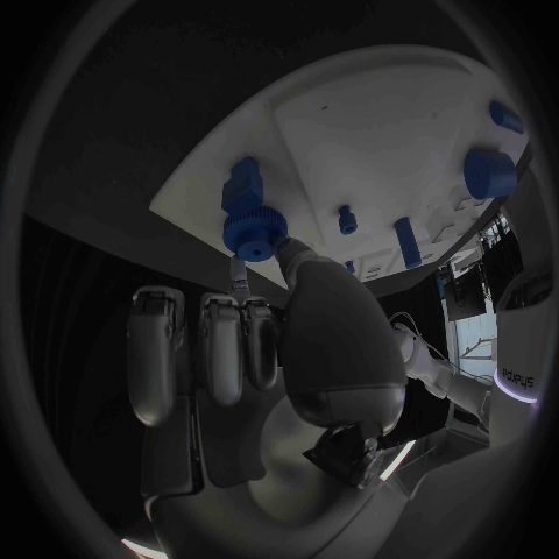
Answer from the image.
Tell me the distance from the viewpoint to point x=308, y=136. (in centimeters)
Looks like 6.2 cm.

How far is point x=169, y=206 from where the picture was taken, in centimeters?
I'd say 10.4 cm.

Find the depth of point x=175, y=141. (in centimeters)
About 6.9 cm.

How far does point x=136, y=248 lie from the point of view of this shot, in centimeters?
It's roughly 15.0 cm from the lens.

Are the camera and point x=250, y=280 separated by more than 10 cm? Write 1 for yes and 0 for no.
1

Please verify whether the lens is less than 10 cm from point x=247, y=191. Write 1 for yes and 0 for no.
1

